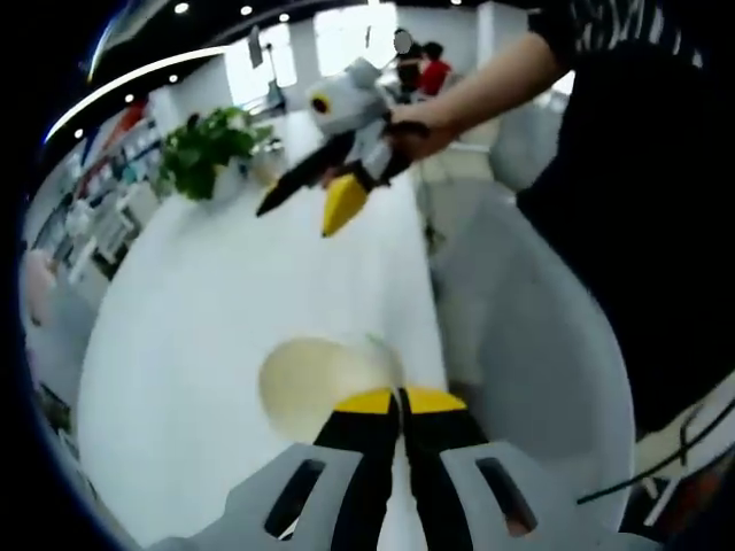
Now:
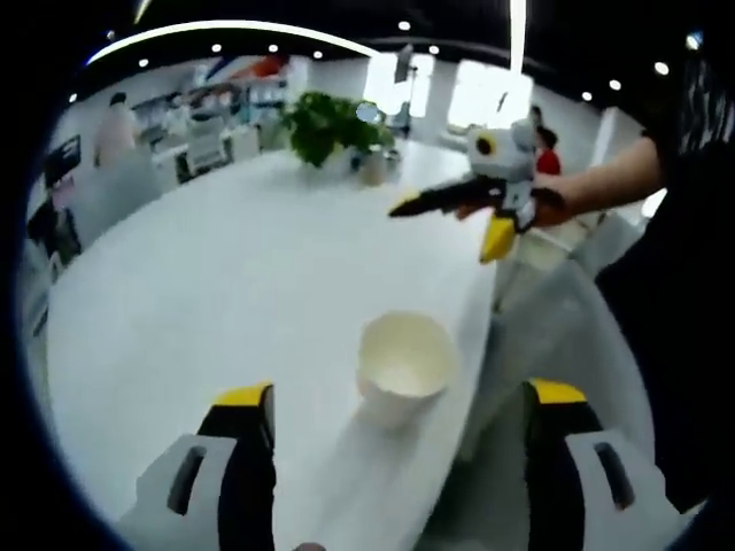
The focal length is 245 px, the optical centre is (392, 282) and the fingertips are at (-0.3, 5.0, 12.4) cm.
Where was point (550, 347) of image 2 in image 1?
[494, 286]
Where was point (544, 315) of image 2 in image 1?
[479, 253]
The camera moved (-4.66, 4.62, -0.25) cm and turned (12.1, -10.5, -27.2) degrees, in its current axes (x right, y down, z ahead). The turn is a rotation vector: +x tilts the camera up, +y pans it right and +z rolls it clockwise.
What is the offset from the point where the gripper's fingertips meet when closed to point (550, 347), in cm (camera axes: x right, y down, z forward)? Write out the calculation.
Same point in image 1: (494, 286)
Lens distortion: too large to triangulate
Depth by eye ≈ 22.8 cm
Right of the camera ≈ 17.9 cm
Down from the camera ≈ 7.3 cm
From the fingertips = (right, down, depth) − fingertips = (17.9, 7.3, 22.8) − (-0.3, 5.0, 12.4) = (18.2, 2.3, 10.4) cm
Would closing now pinch that exact spot? no
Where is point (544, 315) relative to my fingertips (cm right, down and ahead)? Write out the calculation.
Same point in image 1: (479, 253)
Lens distortion: too large to triangulate
Depth by eye ≈ 26.3 cm
Right of the camera ≈ 19.2 cm
Down from the camera ≈ 4.1 cm
From the fingertips = (right, down, depth) − fingertips = (19.2, 4.1, 26.3) − (-0.3, 5.0, 12.4) = (19.5, -0.9, 13.9) cm
Would closing now pinch that exact spot? no
